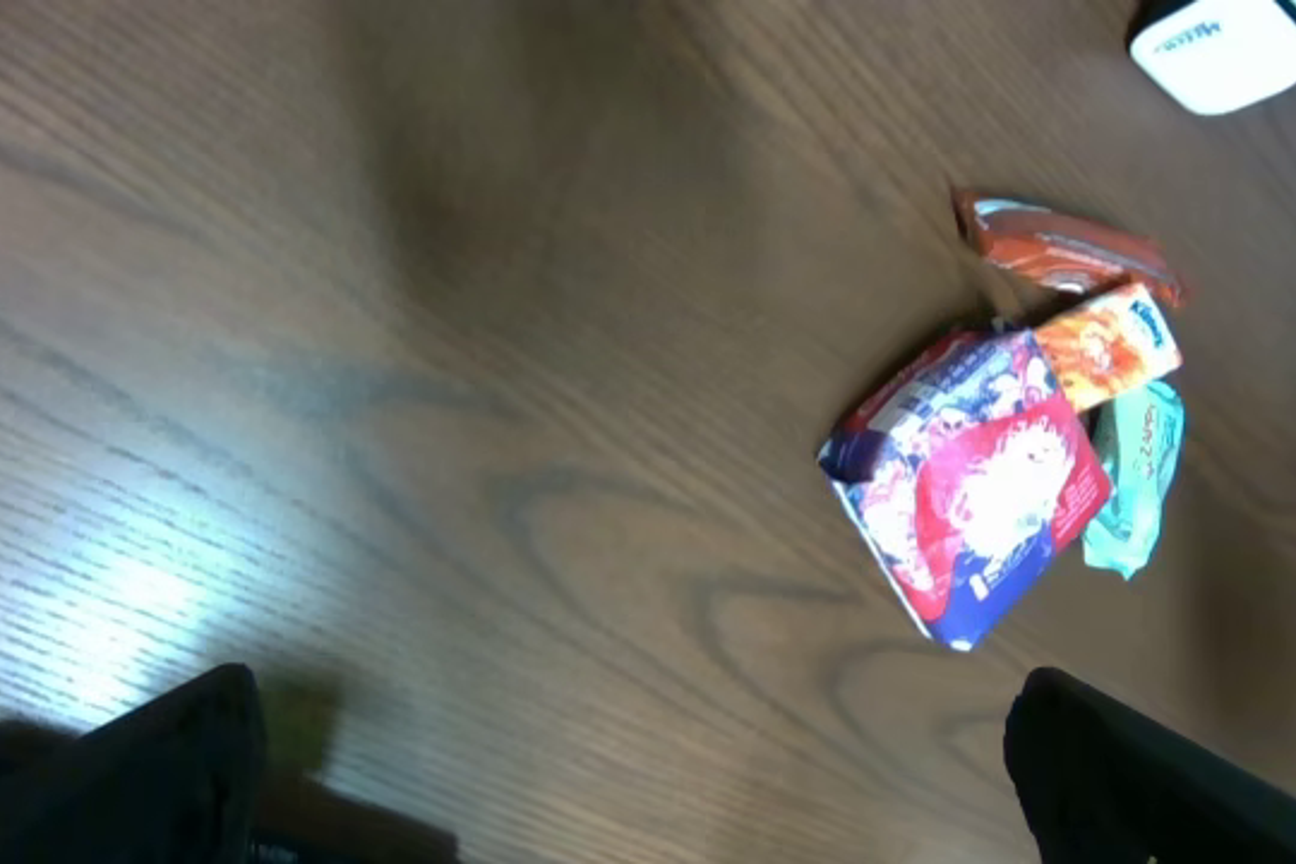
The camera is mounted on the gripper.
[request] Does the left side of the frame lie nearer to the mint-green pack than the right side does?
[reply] No.
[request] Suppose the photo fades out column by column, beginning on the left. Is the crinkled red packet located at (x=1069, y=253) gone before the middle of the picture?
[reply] No.
